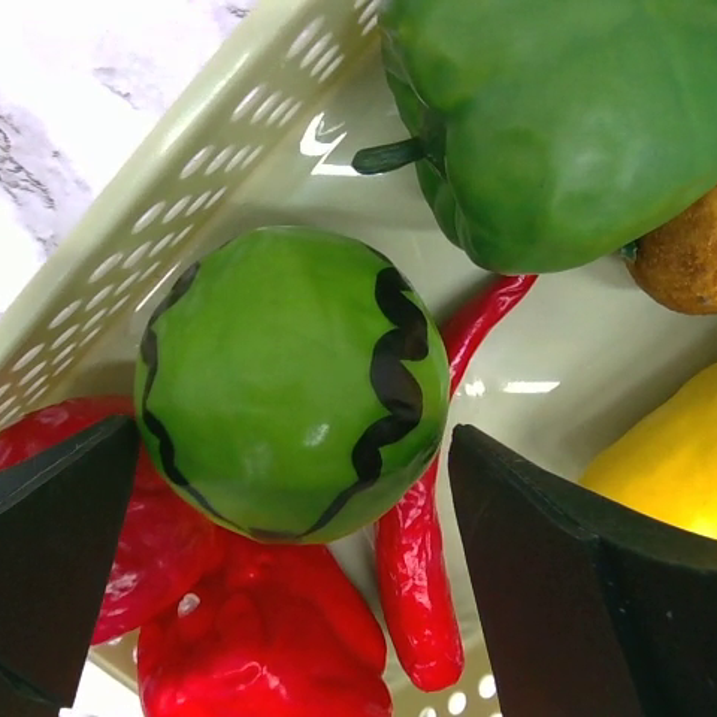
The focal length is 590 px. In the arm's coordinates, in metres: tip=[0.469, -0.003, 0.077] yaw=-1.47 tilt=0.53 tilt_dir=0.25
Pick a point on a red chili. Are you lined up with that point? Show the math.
Red chili: at (410, 559)
Going straight down, the gripper lands at: (288, 439)
Error right in the image ≈ 0.035 m
Error up in the image ≈ -0.057 m
Image right, in the arm's axes = (cos(yaw), sin(yaw)) = (cos(-1.47), sin(-1.47)) = (0.101, -0.995)
Image up, in the arm's axes = (-sin(yaw), cos(yaw)) = (0.995, 0.101)
Move = error right × image right + error up × image up = 0.035 × (0.101, -0.995) + (-0.057) × (0.995, 0.101) = (-0.053, -0.041) m
Goal = tip + move = (0.469, -0.003) + (-0.053, -0.041) = (0.416, -0.044) m
Distance to move = √((-0.053)² + (-0.041)²) = 0.067 m
Lined up (within 0.02 m)? 0.067 ≥ 0.02, so no
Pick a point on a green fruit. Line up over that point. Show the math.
Green fruit: at (295, 366)
Going straight down, the gripper lands at: (288, 439)
Error right in the image ≈ 0.005 m
Error up in the image ≈ 0.028 m
Image right, in the arm's axes = (cos(yaw), sin(yaw)) = (cos(-1.47), sin(-1.47)) = (0.101, -0.995)
Image up, in the arm's axes = (-sin(yaw), cos(yaw)) = (0.995, 0.101)
Move = error right × image right + error up × image up = 0.005 × (0.101, -0.995) + 0.028 × (0.995, 0.101) = (0.028, -0.002) m
Goal = tip + move = (0.469, -0.003) + (0.028, -0.002) = (0.497, -0.005) m
Distance to move = √(0.028² + (-0.002)²) = 0.028 m
Lined up before the move (within 0.02 m)? 0.028 ≥ 0.02, so no
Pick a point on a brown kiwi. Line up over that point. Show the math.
Brown kiwi: at (716, 260)
Going straight down, the gripper lands at: (288, 439)
Error right in the image ≈ 0.097 m
Error up in the image ≈ 0.045 m
Image right, in the arm's axes = (cos(yaw), sin(yaw)) = (cos(-1.47), sin(-1.47)) = (0.101, -0.995)
Image up, in the arm's axes = (-sin(yaw), cos(yaw)) = (0.995, 0.101)
Move = error right × image right + error up × image up = 0.097 × (0.101, -0.995) + 0.045 × (0.995, 0.101) = (0.055, -0.092) m
Goal = tip + move = (0.469, -0.003) + (0.055, -0.092) = (0.524, -0.095) m
Distance to move = √(0.055² + (-0.092)²) = 0.107 m
Lined up before the move (within 0.02 m)? 0.107 ≥ 0.02, so no
